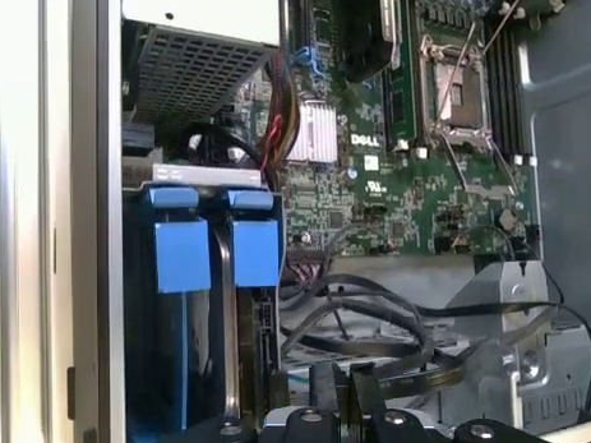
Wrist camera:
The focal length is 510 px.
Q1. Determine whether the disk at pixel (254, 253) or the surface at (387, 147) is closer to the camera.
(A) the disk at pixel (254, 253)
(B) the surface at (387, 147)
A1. (A) the disk at pixel (254, 253)

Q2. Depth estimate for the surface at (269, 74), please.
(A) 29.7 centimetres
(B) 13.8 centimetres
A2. (A) 29.7 centimetres

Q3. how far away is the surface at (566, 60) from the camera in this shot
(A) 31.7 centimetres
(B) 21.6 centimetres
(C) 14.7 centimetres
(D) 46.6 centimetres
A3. (D) 46.6 centimetres

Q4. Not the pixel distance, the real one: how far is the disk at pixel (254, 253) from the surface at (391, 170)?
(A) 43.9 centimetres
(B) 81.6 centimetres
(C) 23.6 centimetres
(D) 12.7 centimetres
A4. (C) 23.6 centimetres

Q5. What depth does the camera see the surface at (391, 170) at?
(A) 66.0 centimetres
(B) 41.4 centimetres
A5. (B) 41.4 centimetres

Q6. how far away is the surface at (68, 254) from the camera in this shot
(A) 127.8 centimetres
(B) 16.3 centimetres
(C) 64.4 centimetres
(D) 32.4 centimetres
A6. (D) 32.4 centimetres

